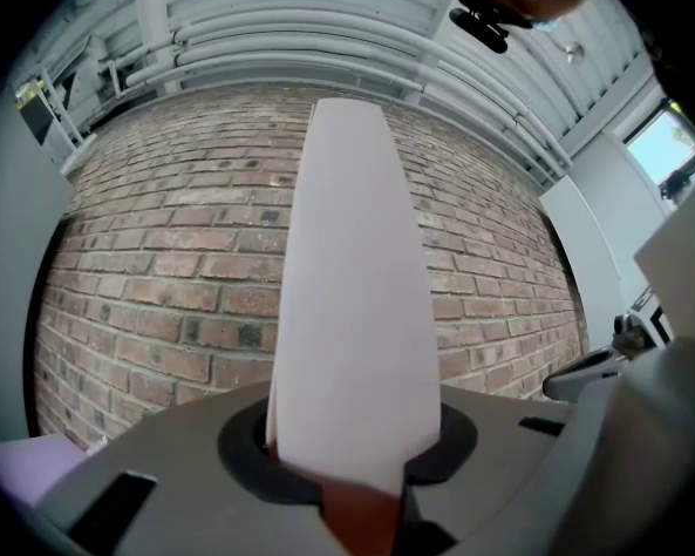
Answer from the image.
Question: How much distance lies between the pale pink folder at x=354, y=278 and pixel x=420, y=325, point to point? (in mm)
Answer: 30 mm

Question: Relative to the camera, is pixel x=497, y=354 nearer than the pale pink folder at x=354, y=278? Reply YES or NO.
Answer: NO

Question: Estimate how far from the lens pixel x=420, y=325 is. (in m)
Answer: 0.060 m

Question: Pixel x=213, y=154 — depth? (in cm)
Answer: 38.3 cm

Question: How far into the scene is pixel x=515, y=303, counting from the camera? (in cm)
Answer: 41.5 cm

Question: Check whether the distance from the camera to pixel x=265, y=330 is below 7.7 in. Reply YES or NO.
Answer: NO

